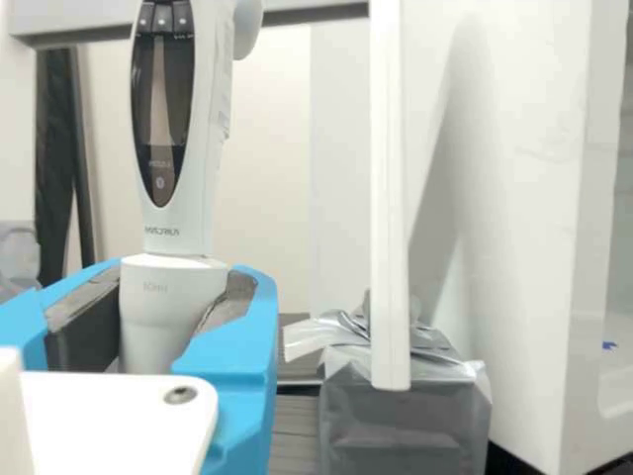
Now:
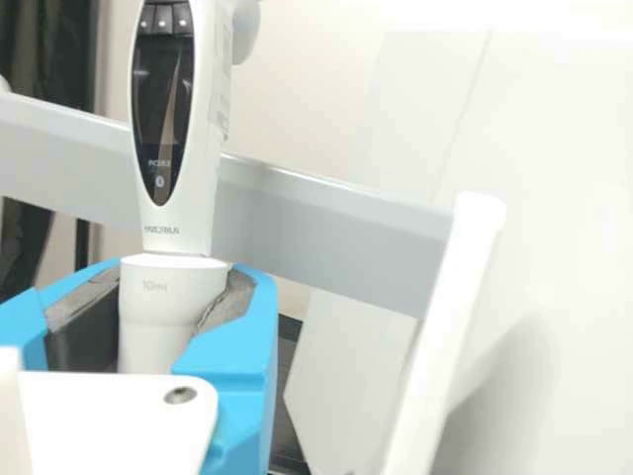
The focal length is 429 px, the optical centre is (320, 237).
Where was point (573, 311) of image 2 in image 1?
out of view
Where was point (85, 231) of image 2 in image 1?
hidden
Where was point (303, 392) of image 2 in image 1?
[324, 297]
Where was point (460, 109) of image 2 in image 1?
out of view
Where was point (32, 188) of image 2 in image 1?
[56, 17]
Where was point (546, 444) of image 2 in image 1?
[499, 91]
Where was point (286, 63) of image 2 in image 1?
[248, 93]
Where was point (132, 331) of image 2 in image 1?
moved
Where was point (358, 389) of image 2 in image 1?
[364, 229]
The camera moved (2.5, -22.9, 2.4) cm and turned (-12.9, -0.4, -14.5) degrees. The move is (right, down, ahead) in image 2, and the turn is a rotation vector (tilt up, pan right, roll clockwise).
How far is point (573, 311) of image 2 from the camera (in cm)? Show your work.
Same point in image 1: out of view, so can't triangulate
Estimated depth ≈ 22.1 cm
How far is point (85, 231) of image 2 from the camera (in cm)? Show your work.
Same point in image 1: hidden, so can't triangulate
Estimated depth ≈ 112.1 cm
